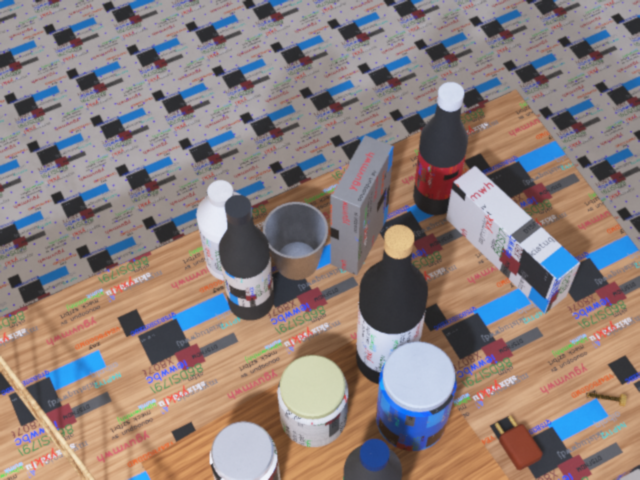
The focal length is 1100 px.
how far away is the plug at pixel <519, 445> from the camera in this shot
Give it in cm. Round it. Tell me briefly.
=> Estimated at 130 cm.
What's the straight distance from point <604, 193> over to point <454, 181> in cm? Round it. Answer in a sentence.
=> They're about 120 cm apart.
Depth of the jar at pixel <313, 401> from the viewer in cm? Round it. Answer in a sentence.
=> That's 124 cm.
